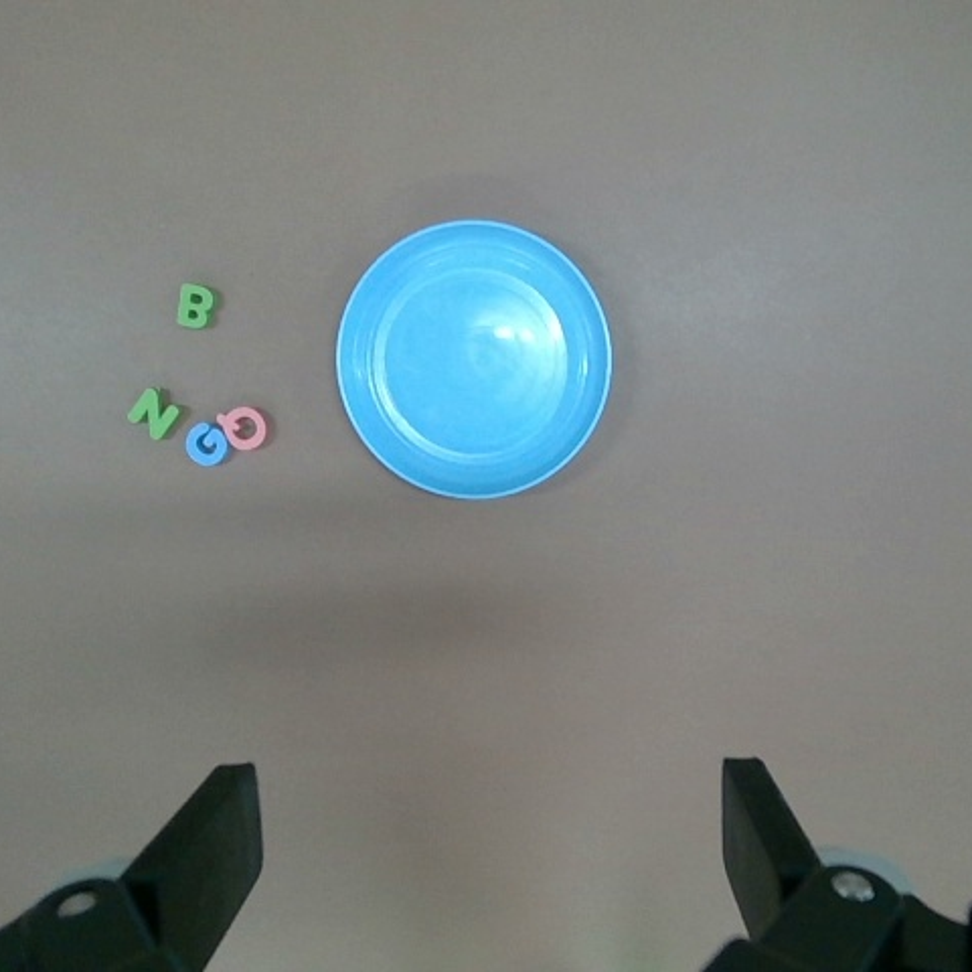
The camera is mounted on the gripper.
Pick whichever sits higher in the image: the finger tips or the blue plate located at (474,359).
the blue plate located at (474,359)
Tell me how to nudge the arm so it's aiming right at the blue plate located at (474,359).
left: 1.4 inches and up: 4.2 inches
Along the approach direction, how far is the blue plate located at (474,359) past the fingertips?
17.1 inches
